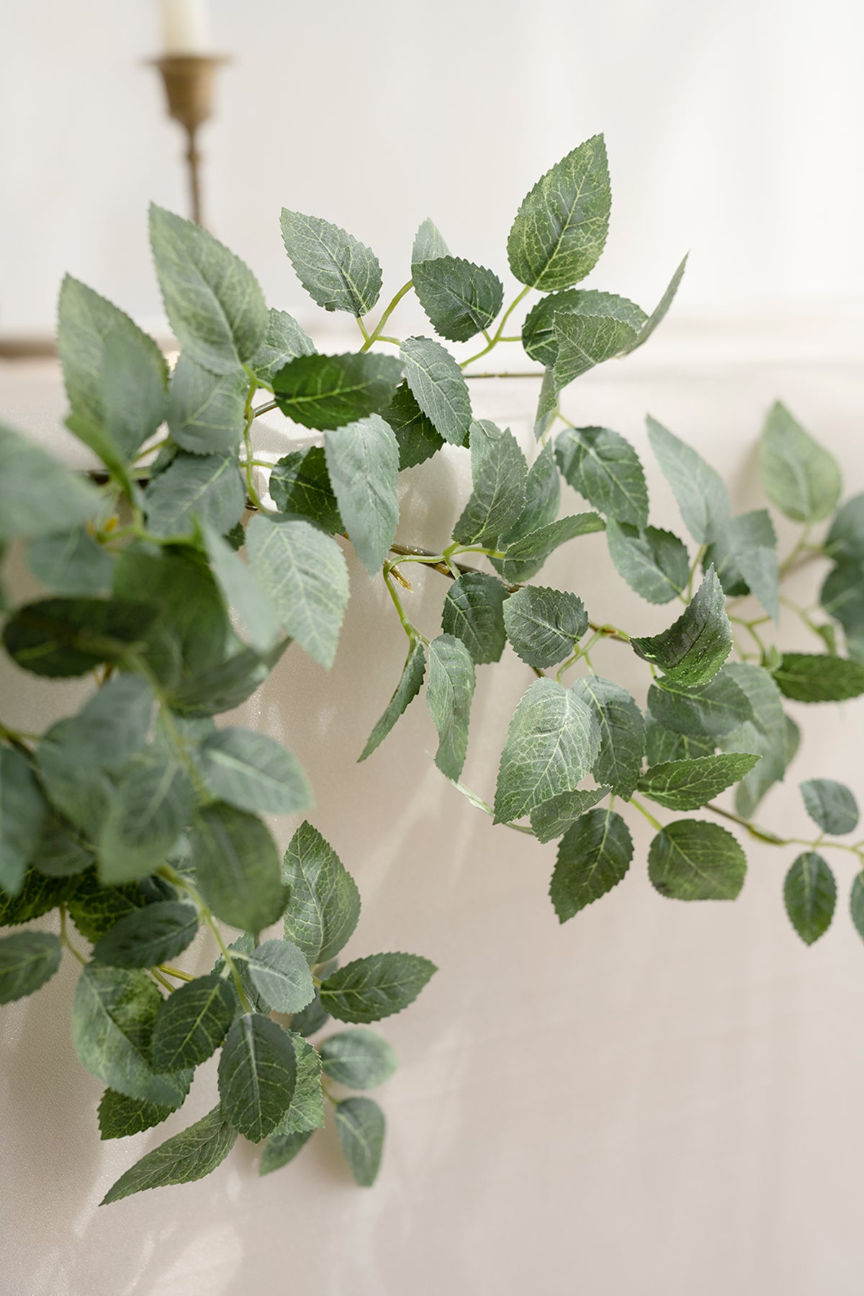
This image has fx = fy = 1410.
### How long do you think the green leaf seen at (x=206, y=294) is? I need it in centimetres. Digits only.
6.0

